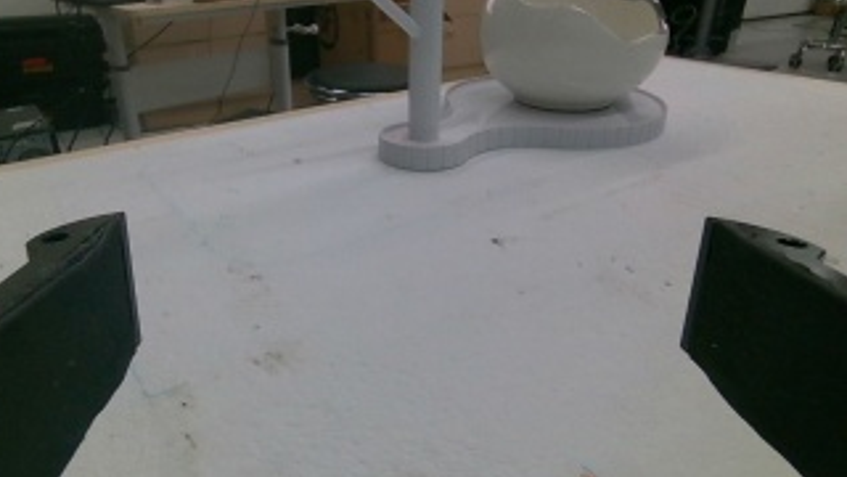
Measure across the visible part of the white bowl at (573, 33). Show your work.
Real size: about 12.4 cm
Edges: (484, 6), (647, 75)
Size in the image = sqrt((647 - 484)^2 + (75 - 6)^2) = 177 px
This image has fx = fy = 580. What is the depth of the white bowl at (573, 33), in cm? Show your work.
Distance = focal length * real size / size in the image = 580 * 12.4 / 177 = 40.6 cm
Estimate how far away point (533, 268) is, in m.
0.247
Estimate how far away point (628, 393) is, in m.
0.178
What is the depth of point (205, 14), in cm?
133.7
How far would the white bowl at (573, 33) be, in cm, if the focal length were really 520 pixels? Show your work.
Distance = focal length * real size / size in the image = 520 * 12.4 / 177 = 36.4 cm
